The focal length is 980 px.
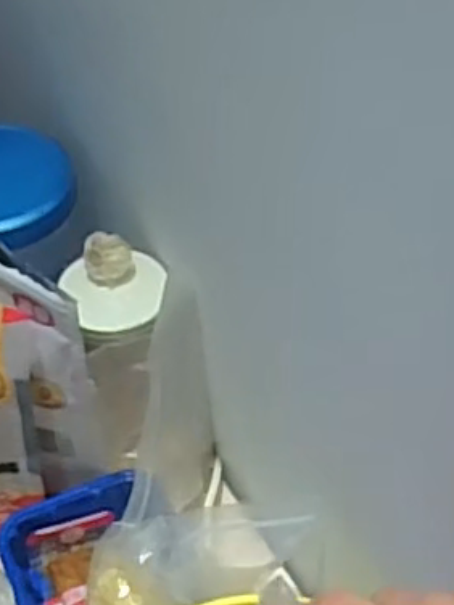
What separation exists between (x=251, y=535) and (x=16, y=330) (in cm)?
28.8

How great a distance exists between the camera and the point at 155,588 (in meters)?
0.66

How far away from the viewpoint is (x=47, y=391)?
693 millimetres

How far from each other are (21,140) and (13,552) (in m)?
0.33

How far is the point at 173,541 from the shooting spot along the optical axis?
0.64 meters

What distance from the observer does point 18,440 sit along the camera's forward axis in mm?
697

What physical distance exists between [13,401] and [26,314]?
67 mm

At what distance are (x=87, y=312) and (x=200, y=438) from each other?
0.13 meters

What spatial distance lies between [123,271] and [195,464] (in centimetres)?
16.2

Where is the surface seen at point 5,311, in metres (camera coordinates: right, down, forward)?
(-0.142, 0.006, 0.633)

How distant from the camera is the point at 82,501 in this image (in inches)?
29.45

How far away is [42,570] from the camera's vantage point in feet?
2.46

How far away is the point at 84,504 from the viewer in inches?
29.52

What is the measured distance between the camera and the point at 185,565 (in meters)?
0.63

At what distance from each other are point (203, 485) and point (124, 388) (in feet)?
0.33

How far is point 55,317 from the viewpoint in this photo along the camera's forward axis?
0.62 metres

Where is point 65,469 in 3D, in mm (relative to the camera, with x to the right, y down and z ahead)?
(-125, 128, 753)

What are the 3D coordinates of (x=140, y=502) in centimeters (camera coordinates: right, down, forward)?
(-6.0, 14.0, 68.1)
